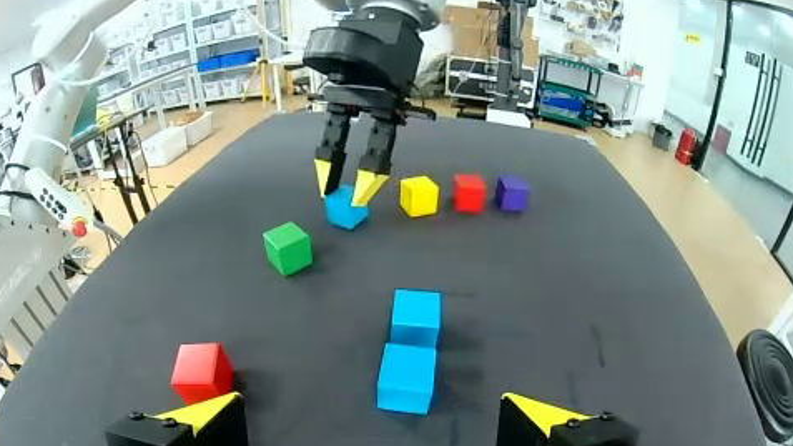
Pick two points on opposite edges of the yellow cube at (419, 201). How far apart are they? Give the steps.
Physical span ≈ 4.5 cm
Endpoints: (419, 175), (419, 217)
Span in the image = 217 - 175 = 42 px
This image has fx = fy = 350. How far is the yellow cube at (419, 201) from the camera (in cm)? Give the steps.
Depth = focal length × physical span / span in the image = 350 × 4.5 / 42 = 37.5 cm
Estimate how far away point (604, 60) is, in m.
3.161
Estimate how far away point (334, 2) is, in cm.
29.3
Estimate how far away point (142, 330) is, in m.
0.238
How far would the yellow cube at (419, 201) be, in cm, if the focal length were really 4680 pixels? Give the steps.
Depth = focal length × physical span / span in the image = 4680 × 4.5 / 42 = 501.4 cm
